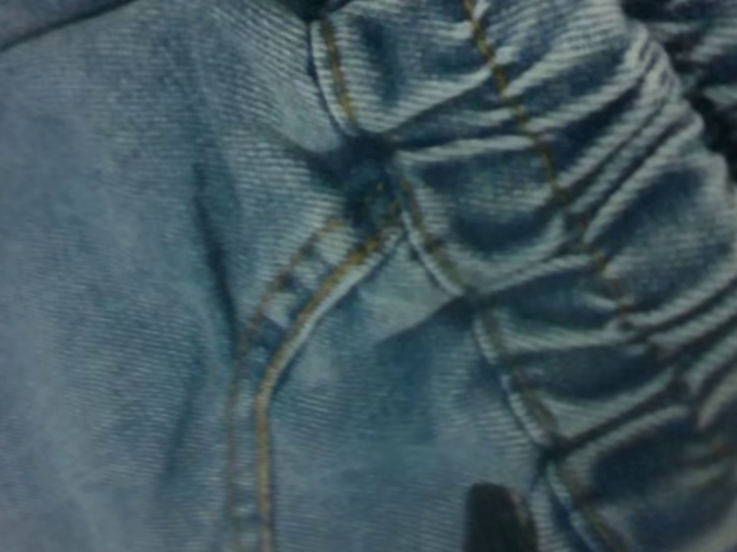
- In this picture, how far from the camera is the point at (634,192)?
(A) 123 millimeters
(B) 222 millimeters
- (A)
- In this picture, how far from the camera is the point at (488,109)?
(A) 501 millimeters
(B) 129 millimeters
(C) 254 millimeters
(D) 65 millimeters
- (B)
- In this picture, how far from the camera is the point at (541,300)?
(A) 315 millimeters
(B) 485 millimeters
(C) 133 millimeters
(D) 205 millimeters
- (C)
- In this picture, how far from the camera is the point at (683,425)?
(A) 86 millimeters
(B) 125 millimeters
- (B)
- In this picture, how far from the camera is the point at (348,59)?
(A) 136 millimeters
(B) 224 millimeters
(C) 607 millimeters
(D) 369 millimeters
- (A)
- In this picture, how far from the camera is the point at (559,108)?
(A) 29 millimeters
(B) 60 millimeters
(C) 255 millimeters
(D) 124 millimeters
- (D)
